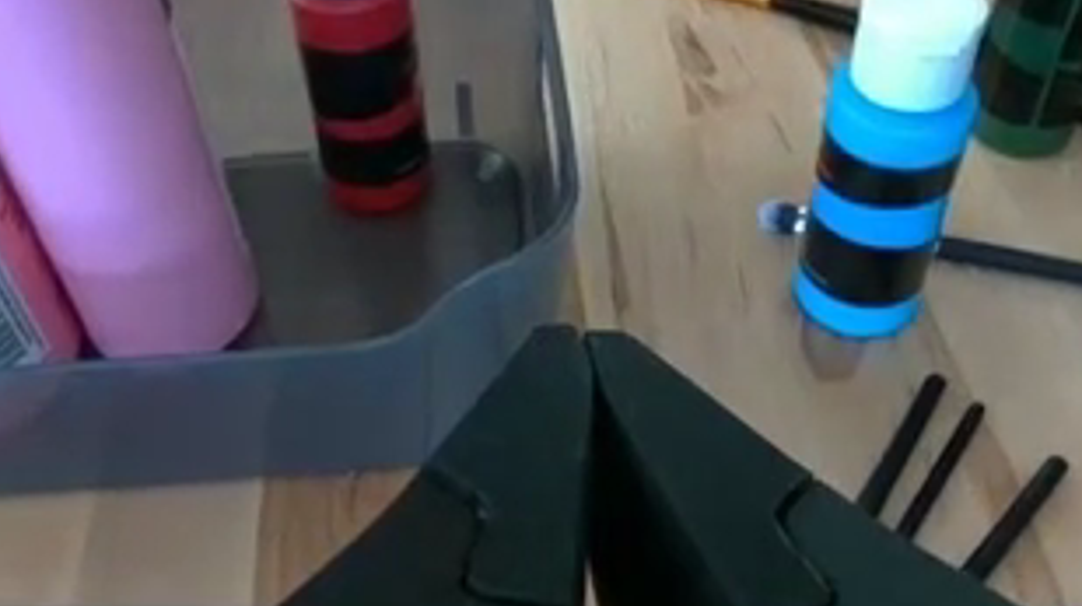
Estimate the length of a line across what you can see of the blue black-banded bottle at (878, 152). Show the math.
Physical size ≈ 3.1 cm
Opposite edges: (824, 143), (958, 167)
Size in the image = √((958 - 824)² + (167 - 143)²) = 136 px
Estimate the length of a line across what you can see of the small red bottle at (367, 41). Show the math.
Physical size ≈ 3.0 cm
Opposite edges: (304, 51), (415, 35)
Size in the image = √((415 - 304)² + (51 - 35)²) = 112 px
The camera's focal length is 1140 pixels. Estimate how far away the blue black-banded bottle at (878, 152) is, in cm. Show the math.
Distance from the camera = focal length × physical size / size in the image = 1140 × 3.1 / 136 = 26.0 cm
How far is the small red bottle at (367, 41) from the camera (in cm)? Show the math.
Distance from the camera = focal length × physical size / size in the image = 1140 × 3.0 / 112 = 30.5 cm
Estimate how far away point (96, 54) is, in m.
0.241
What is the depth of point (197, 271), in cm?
29.5
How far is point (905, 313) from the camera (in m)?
0.302
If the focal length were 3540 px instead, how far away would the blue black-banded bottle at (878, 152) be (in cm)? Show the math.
Distance from the camera = focal length × physical size / size in the image = 3540 × 3.1 / 136 = 80.7 cm
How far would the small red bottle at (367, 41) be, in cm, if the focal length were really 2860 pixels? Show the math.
Distance from the camera = focal length × physical size / size in the image = 2860 × 3.0 / 112 = 76.6 cm
